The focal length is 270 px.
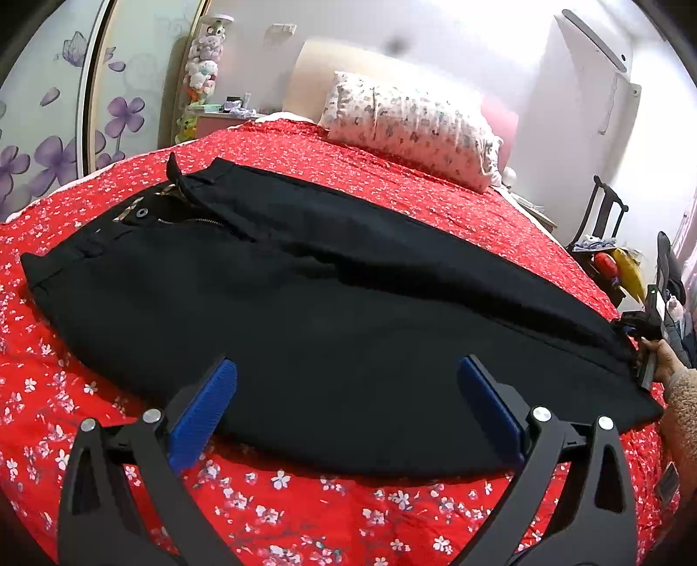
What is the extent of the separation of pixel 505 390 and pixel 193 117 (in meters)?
1.895

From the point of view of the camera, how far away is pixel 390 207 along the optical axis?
1.620 feet

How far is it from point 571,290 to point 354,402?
0.612 m

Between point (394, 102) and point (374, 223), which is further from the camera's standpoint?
point (394, 102)

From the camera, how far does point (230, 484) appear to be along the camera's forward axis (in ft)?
0.287

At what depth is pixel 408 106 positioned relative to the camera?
841 mm

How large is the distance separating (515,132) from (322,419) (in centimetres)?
198.3

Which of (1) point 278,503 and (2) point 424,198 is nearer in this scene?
(1) point 278,503

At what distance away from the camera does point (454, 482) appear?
11.7 centimetres

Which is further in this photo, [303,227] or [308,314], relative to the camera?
[303,227]

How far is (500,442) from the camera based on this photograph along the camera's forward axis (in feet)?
0.215

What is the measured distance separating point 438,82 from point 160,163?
162.8cm

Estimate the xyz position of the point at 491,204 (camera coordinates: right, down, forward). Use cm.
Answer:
(54.4, -30.7, 88.4)

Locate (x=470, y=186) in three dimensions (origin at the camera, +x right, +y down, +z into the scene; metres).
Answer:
(0.498, -0.400, 0.956)

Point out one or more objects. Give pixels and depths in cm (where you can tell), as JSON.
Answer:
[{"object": "floral pillow", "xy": [414, 126], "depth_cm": 85.2}, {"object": "dark chair", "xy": [605, 211]}, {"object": "black pants", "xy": [331, 305], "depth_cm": 21.0}, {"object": "red floral bedspread", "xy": [305, 514]}]

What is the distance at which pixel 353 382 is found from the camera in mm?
153

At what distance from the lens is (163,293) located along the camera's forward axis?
6.12 inches

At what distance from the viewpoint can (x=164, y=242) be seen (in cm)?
20.1
